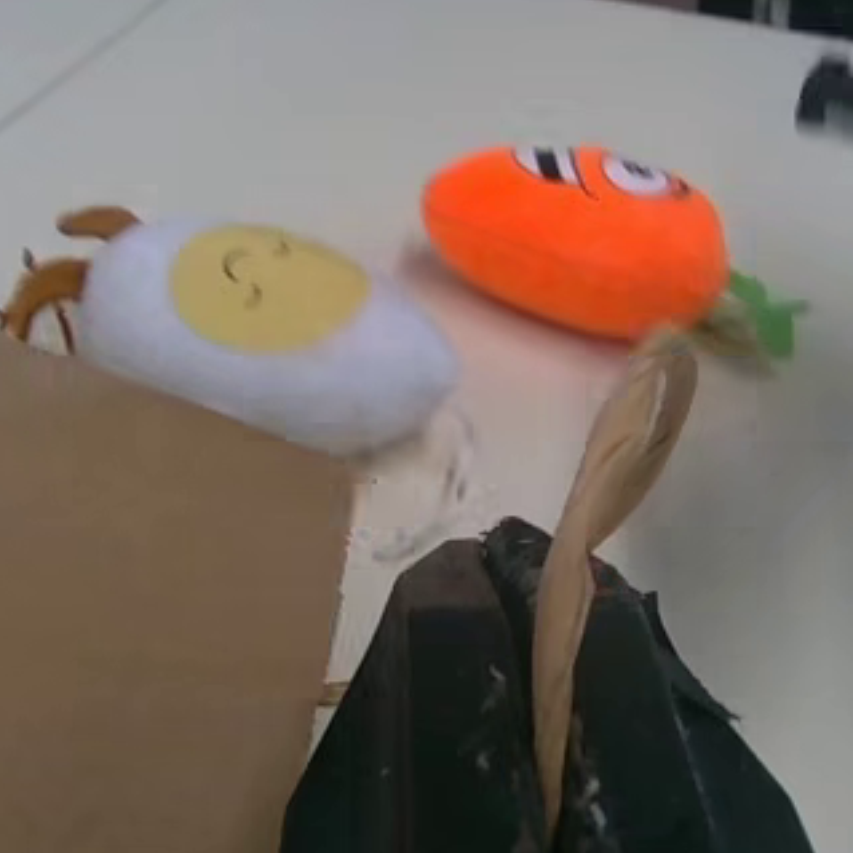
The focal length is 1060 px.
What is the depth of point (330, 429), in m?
0.253
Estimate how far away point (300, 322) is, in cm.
24.9
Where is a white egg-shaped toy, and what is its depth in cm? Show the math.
Pixel: (250, 322)
Edge pixels: (91, 259), (445, 396)
Apparent size = √((445 - 91)² + (396 - 259)²) = 380 px
True size ≈ 9.3 cm
Depth = focal length × true size / apparent size = 1060 × 9.3 / 380 = 25.9 cm
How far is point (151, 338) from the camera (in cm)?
24.8
